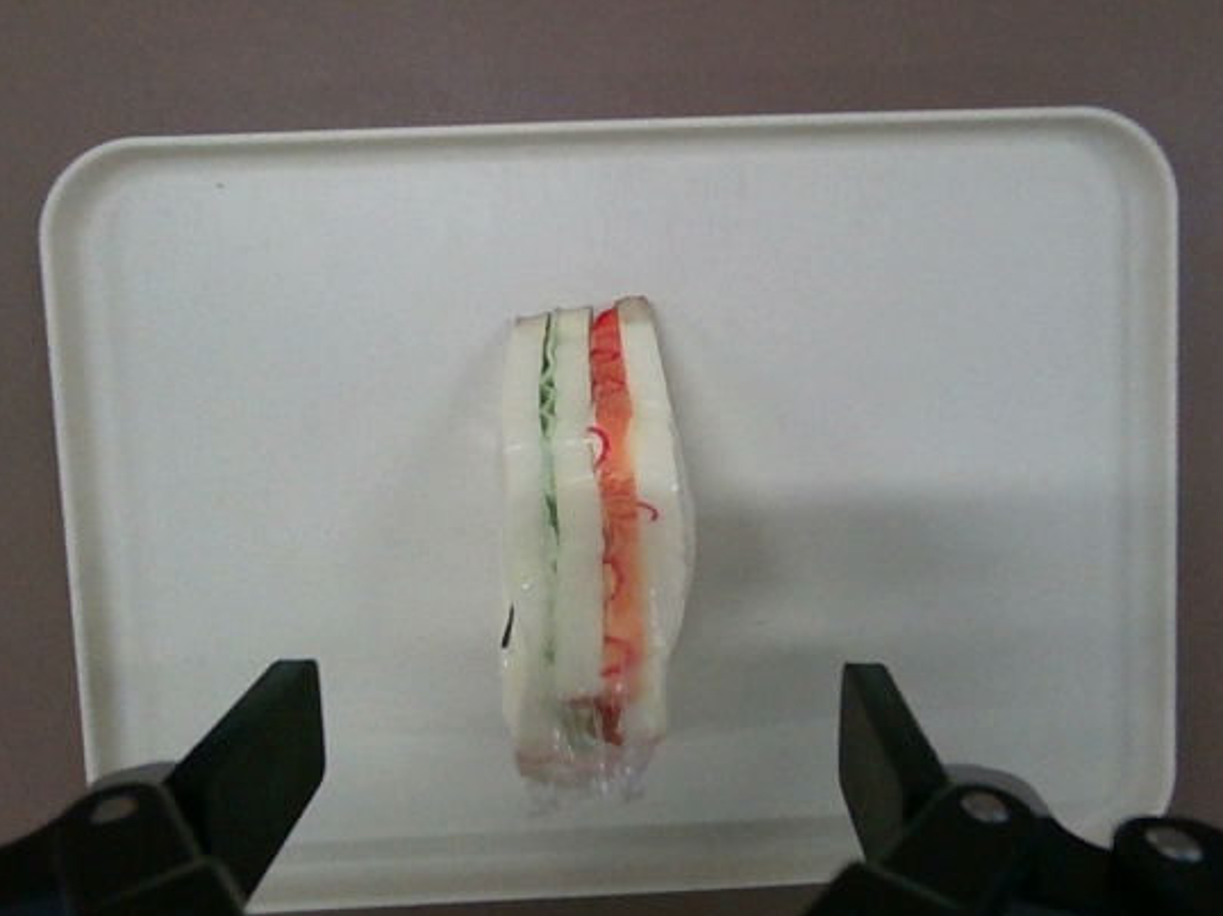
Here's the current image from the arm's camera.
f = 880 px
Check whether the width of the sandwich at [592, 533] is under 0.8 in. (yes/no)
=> no
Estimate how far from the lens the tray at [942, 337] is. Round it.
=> 30 cm
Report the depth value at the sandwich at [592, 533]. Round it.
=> 23 cm
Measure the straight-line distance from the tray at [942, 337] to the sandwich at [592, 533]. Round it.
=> 15 cm
